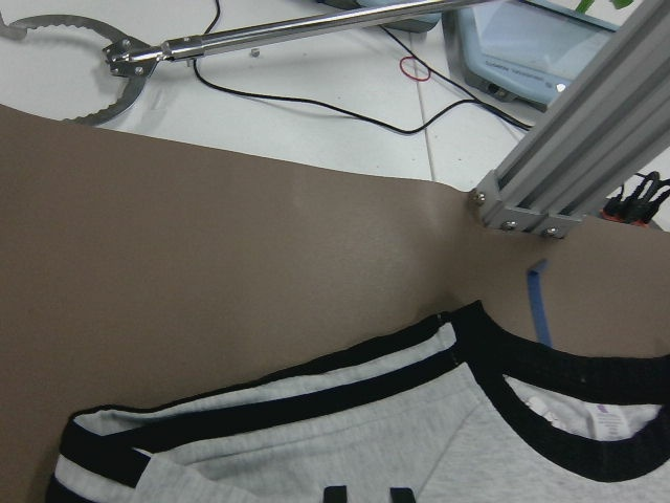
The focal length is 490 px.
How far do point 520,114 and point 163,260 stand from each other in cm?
50.5

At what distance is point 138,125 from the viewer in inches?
16.69

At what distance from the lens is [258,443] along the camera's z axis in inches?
8.61

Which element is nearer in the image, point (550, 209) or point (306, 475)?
point (306, 475)

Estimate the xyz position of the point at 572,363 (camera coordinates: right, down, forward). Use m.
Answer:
(0.143, 0.066, 0.294)

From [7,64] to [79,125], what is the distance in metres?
0.215

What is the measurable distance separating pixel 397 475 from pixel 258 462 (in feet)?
0.219

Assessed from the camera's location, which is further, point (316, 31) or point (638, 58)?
point (316, 31)

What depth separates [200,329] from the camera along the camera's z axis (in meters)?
0.240

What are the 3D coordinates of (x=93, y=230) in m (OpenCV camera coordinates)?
(-0.124, -0.012, 0.249)

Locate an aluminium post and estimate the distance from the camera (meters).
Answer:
(586, 136), 0.260 meters

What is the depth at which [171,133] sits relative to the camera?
0.431 meters

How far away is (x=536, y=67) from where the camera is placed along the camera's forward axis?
2.038 ft

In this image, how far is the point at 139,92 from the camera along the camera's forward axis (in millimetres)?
419

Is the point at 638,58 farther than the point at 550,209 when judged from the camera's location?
No

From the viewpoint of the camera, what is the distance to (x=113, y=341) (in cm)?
22.5

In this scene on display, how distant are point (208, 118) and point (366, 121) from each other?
165mm

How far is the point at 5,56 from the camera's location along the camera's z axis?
42.2cm
